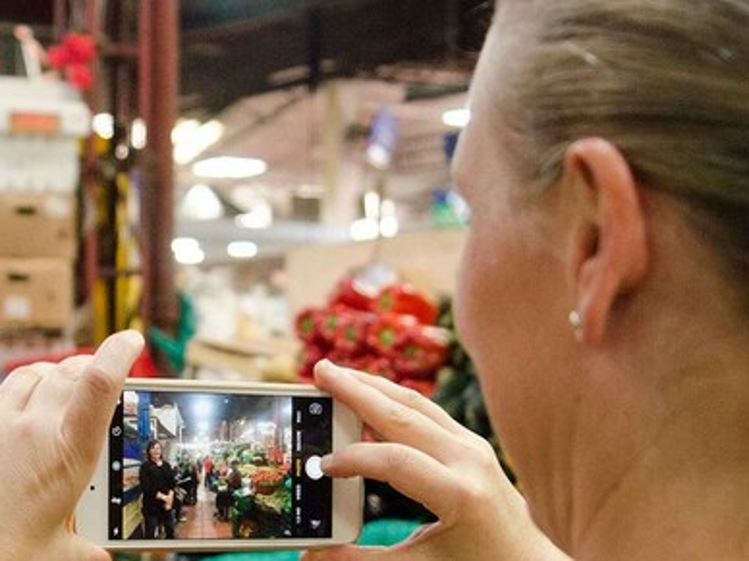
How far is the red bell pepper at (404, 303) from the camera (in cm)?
365.2
